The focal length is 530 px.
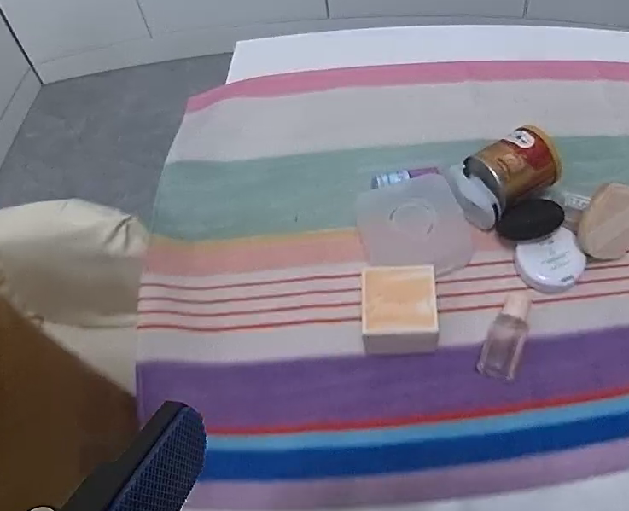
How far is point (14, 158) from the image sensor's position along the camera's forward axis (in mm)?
1248

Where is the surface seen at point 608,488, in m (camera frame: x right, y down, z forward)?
(0.197, 0.164, 0.295)

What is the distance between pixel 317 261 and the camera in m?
0.42

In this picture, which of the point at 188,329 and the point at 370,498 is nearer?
the point at 370,498

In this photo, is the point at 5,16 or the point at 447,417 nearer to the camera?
the point at 447,417

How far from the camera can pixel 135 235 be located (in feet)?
1.40

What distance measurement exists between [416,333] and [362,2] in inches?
39.49

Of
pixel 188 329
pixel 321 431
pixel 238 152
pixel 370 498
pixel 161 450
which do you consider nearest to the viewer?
pixel 161 450

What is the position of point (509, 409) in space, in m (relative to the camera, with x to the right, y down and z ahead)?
(0.133, 0.109, 0.338)

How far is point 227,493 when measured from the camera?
34.2 centimetres

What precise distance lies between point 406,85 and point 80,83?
1.18 metres

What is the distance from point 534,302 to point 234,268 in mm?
241

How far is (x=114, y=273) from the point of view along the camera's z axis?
1.384 feet

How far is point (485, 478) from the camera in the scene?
0.32 metres

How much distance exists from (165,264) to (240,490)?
0.19m

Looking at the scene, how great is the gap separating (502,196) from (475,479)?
21.0cm

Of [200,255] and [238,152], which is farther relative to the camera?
[238,152]

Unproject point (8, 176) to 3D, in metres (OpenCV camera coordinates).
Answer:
(-0.828, -0.205, 1.218)

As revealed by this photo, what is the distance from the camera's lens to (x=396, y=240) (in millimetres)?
392

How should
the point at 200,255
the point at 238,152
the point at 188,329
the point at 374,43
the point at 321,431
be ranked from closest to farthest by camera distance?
the point at 321,431
the point at 188,329
the point at 200,255
the point at 238,152
the point at 374,43

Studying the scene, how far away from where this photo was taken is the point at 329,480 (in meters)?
0.34

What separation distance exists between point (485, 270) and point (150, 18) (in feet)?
3.74

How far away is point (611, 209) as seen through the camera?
1.147 feet
